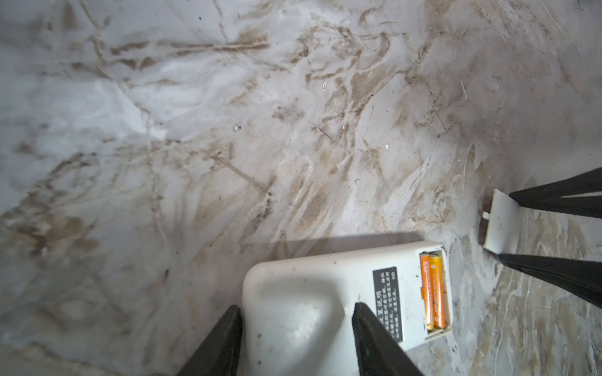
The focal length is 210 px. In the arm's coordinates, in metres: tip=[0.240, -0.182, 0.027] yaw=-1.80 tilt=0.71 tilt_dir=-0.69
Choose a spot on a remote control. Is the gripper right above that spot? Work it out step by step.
Remote control: at (309, 286)
Spot straight below the gripper: (294, 319)
Gap right in the image ≈ 0.007 m
Gap up in the image ≈ 0.013 m
Image right, in the arm's axes = (cos(yaw), sin(yaw)) = (cos(-1.80), sin(-1.80)) = (-0.227, -0.974)
Image up, in the arm's axes = (-sin(yaw), cos(yaw)) = (0.974, -0.227)
Move = gap right × image right + gap up × image up = 0.007 × (-0.227, -0.974) + 0.013 × (0.974, -0.227) = (0.011, -0.010) m
Target = tip + move = (0.240, -0.182) + (0.011, -0.010) = (0.251, -0.192) m
Distance to move = √(0.011² + (-0.010)²) = 0.015 m
Lined up (within 0.02 m)? 0.015 < 0.02, so yes
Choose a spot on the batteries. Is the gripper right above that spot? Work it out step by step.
Batteries: at (433, 291)
Spot straight below the gripper: (294, 319)
Gap right in the image ≈ 0.091 m
Gap up in the image ≈ 0.003 m
Image right, in the arm's axes = (cos(yaw), sin(yaw)) = (cos(-1.80), sin(-1.80)) = (-0.227, -0.974)
Image up, in the arm's axes = (-sin(yaw), cos(yaw)) = (0.974, -0.227)
Move = gap right × image right + gap up × image up = 0.091 × (-0.227, -0.974) + 0.003 × (0.974, -0.227) = (-0.018, -0.089) m
Target = tip + move = (0.240, -0.182) + (-0.018, -0.089) = (0.222, -0.271) m
Distance to move = √((-0.018)² + (-0.089)²) = 0.091 m
Lined up (within 0.02 m)? 0.091 ≥ 0.02, so no
